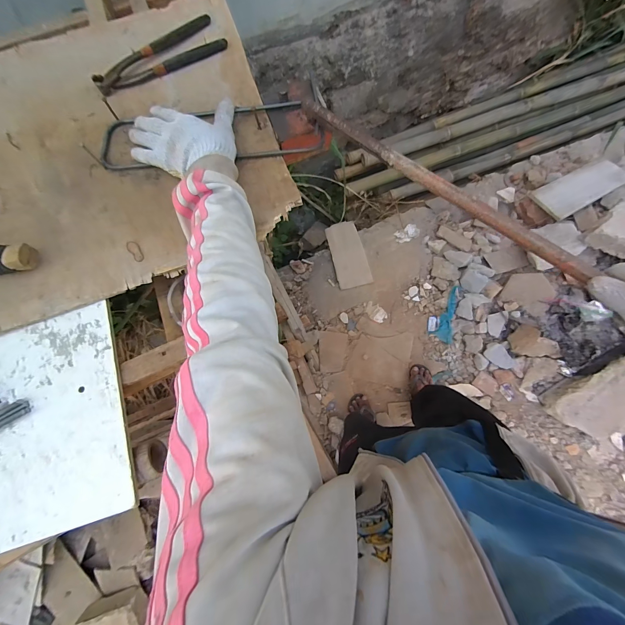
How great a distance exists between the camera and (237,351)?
249 mm

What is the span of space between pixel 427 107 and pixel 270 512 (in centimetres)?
218.9

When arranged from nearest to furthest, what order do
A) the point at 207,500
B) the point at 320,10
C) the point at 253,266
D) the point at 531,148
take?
the point at 207,500
the point at 253,266
the point at 320,10
the point at 531,148

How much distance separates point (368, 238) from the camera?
149.9 centimetres

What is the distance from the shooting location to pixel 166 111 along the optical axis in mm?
466

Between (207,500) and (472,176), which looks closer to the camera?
(207,500)

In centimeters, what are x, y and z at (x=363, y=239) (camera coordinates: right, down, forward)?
(25.2, -36.7, 150.1)

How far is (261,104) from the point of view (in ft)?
1.652

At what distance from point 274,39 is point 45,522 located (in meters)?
1.623

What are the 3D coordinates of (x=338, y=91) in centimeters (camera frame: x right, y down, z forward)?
(12.9, -107.9, 145.0)

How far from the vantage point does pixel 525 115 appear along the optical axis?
1.694 metres

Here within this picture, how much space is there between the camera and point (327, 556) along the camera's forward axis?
0.555 ft

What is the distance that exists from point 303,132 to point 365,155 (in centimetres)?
138.0

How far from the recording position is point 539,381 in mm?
1300

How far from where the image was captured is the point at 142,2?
663 mm

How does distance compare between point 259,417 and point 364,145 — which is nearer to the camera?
point 259,417

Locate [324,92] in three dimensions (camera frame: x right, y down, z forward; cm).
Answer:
(6.1, -105.2, 142.4)

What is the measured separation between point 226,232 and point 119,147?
0.312 metres

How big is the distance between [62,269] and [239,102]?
37.9 cm

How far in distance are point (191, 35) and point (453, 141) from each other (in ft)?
5.572

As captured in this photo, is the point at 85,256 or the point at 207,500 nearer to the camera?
the point at 207,500

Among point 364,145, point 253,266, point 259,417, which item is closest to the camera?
point 259,417

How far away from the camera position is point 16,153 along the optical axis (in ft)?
1.571
